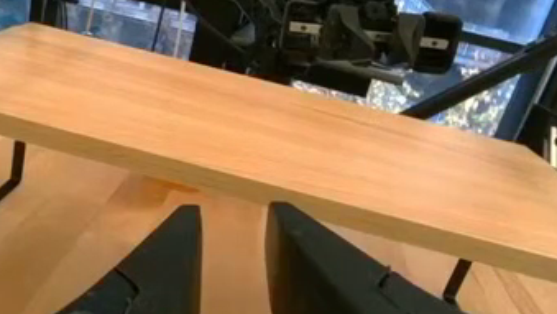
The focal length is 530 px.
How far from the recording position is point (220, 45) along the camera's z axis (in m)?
1.107

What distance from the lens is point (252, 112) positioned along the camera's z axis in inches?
13.09

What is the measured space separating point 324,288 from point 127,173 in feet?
1.580

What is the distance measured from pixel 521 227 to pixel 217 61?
0.907 m

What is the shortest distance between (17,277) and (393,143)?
265mm

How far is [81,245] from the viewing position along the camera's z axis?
395 millimetres

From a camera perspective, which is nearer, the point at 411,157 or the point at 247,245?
the point at 411,157

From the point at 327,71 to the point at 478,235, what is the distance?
0.867 metres

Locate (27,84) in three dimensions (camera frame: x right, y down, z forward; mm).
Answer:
(-137, -39, 270)

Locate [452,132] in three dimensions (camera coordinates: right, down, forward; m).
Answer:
(0.126, -0.019, 0.420)

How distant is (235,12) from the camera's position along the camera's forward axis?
1.068 m

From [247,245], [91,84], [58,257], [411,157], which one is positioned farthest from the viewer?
[247,245]

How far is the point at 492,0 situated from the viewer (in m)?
3.313

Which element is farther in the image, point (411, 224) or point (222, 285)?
point (222, 285)

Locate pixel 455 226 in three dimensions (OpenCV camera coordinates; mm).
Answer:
(78, 31, 257)

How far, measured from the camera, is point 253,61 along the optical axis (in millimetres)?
763

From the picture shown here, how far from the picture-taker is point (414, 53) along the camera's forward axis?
1.908ft

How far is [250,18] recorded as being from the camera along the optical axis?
785 millimetres

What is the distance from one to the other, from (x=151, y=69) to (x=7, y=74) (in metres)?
0.110

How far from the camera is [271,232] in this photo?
0.333ft

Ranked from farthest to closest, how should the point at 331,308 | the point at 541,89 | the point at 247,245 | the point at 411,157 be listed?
the point at 541,89 > the point at 247,245 > the point at 411,157 > the point at 331,308

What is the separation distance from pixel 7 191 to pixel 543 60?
658 mm

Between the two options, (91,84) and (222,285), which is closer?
(91,84)
